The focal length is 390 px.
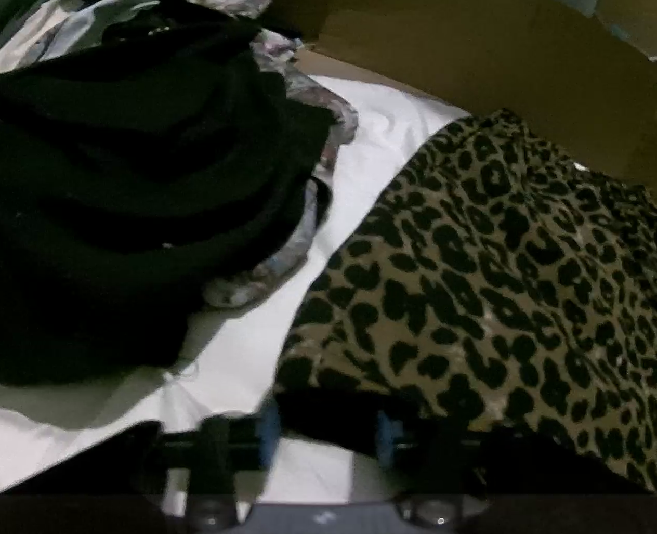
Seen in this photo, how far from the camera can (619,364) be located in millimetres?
198

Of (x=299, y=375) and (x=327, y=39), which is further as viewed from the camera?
(x=327, y=39)

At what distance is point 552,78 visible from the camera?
0.428m

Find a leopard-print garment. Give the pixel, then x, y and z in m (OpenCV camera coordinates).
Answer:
(525, 274), at (0.134, 0.003, 0.242)

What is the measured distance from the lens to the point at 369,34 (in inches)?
21.51

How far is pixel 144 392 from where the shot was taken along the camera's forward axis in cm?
14.7

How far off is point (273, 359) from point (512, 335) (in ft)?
0.404

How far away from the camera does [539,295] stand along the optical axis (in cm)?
23.2

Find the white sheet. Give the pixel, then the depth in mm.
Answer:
(235, 347), 172 mm

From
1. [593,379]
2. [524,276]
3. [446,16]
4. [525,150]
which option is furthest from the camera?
[446,16]

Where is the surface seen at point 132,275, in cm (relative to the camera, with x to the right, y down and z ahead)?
(-7.5, 0.2, 13.6)

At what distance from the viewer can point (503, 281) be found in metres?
0.220

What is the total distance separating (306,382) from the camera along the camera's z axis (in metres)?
0.156

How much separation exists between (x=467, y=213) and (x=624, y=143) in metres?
0.368

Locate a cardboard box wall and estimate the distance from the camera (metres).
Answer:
(484, 45), 0.460 metres

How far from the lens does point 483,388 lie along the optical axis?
0.529 ft

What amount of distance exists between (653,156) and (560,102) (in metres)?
0.156

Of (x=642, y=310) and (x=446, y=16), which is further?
(x=446, y=16)

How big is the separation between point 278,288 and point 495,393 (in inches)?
4.67

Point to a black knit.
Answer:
(108, 211)

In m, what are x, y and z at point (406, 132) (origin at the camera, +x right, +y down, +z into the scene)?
(0.072, -0.126, 0.345)
